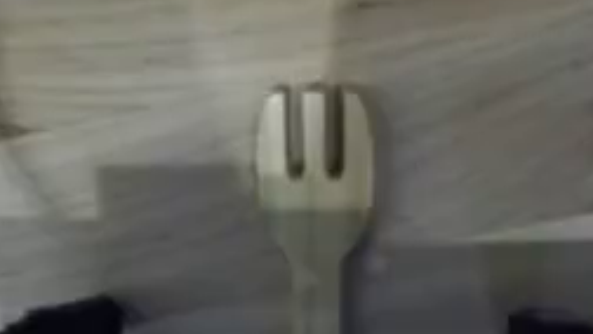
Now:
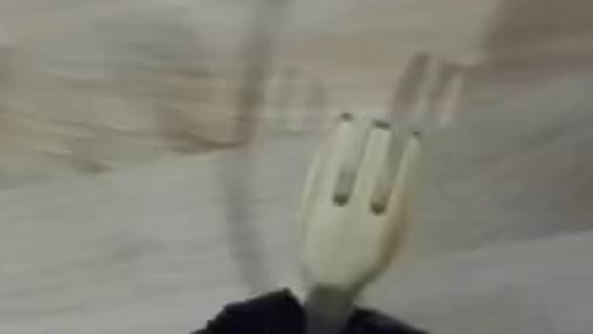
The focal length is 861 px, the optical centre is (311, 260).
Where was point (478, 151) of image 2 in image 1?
[398, 122]
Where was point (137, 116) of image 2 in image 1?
out of view
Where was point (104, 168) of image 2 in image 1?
out of view
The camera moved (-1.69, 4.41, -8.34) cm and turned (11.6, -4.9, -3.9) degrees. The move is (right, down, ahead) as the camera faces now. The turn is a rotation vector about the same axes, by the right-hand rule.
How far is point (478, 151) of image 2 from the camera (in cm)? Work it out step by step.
Match in image 1: (398, 122)
Lens distortion: small
With the camera's turn undone = (398, 122) rotated by (-11.6, 4.9, 3.9) degrees = (475, 306)
Disparity in y = 306 - 151 = 155 px
Pixels from centre = 306 - 260 = 46 px
Depth = (focal length × move down - pixels from centre × move ahead) / disparity = (861 × 4.41 - 46 × (-8.34)) / 155 = (3797.01 - (-383.64)) / 155 = 4180.65 / 155 = 27.0 cm
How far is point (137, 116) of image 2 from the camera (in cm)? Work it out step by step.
Match in image 1: out of view, so can't triangulate
Depth ≈ 28.0 cm
